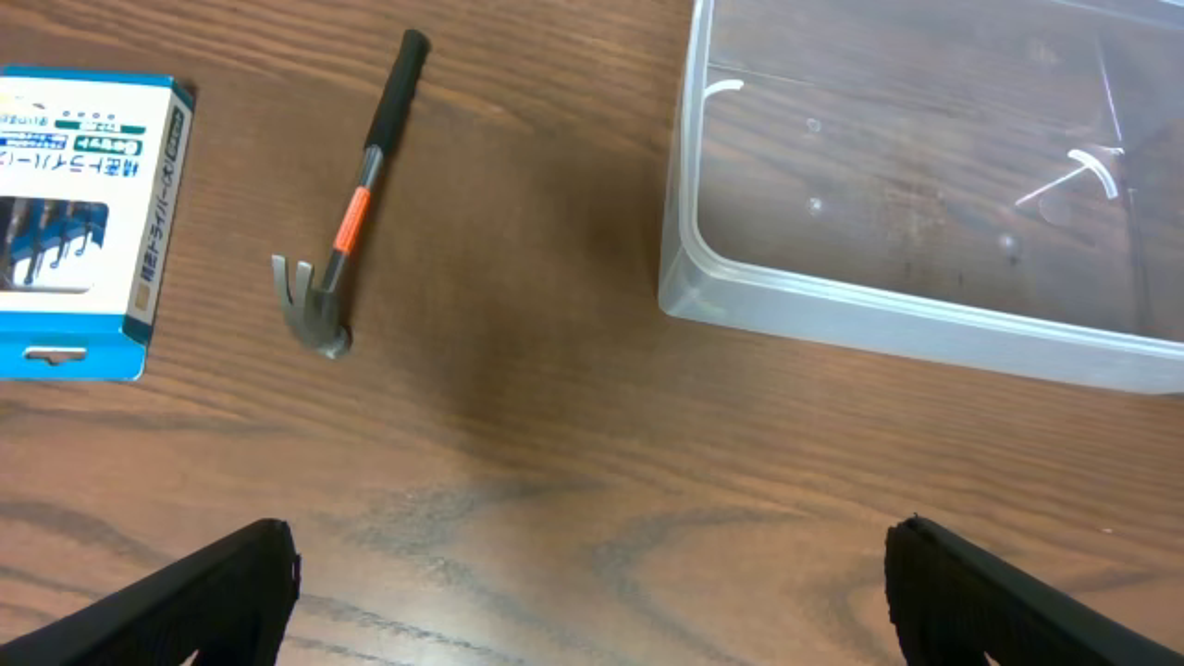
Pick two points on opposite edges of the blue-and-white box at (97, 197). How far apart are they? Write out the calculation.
Real span ≈ 14.9 cm
Edge pixels: (97, 73), (97, 378)
Span in the image = 378 - 73 = 305 px
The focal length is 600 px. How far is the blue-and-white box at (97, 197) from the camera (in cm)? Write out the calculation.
Depth = focal length · real span / span in the image = 600 · 14.9 / 305 = 29.3 cm
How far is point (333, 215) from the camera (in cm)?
31.0
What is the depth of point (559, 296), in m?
0.313
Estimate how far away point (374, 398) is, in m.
0.289
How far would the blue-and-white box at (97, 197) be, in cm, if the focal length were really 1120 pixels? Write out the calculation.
Depth = focal length · real span / span in the image = 1120 · 14.9 / 305 = 54.7 cm
